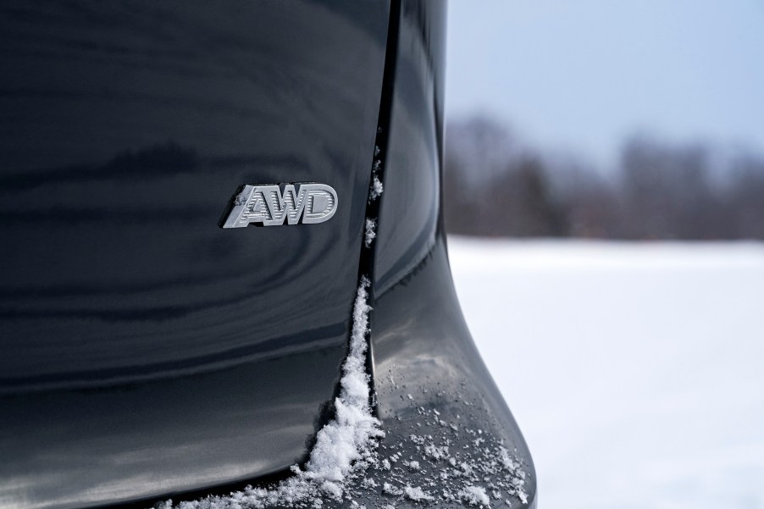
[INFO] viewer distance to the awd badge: 39.7 in
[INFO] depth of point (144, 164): 37.0 in
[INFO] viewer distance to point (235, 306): 39.6 in
